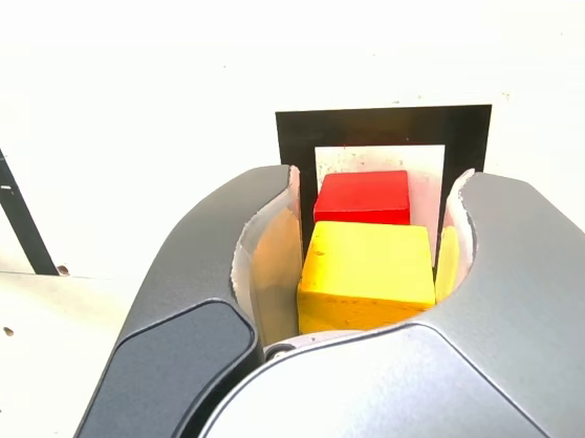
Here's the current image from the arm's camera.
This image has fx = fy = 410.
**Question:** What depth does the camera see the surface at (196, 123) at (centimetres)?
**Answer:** roughly 20.8 cm

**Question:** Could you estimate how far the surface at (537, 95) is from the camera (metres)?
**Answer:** roughly 0.170 m

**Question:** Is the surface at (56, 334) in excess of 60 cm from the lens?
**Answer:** nope

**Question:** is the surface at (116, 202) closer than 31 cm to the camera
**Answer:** yep

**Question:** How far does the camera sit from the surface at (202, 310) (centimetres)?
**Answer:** roughly 7.3 cm

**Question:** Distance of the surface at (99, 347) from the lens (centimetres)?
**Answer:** roughly 32.0 cm

